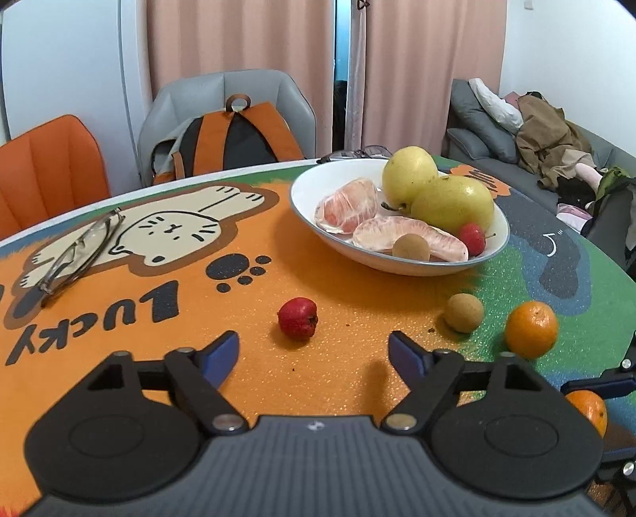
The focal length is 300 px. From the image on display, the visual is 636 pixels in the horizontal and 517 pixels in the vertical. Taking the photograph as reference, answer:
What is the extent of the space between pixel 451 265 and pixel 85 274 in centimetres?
30.8

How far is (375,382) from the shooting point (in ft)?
0.505

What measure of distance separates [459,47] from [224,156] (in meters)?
1.933

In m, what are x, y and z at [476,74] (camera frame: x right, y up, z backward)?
(1.225, 1.451, -1.640)

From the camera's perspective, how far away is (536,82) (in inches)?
59.94

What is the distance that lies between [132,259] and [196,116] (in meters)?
0.592

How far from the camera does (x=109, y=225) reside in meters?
0.279

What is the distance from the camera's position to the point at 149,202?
0.334m

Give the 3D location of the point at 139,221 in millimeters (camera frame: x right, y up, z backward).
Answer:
(-201, 51, -295)

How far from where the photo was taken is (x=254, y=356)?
0.547 feet

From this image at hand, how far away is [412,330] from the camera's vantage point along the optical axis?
18.3 centimetres

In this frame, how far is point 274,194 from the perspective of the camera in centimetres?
34.0

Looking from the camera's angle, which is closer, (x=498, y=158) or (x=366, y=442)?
(x=366, y=442)

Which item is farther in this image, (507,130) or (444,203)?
(507,130)

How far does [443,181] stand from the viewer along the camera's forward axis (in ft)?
0.766

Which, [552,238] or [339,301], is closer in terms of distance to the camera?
[339,301]

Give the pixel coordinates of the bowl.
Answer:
[493, 249]

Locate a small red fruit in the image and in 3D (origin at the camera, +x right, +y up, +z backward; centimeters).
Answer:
[298,318], at (-0.9, -3.0, -16.6)

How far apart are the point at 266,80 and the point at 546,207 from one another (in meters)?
1.435
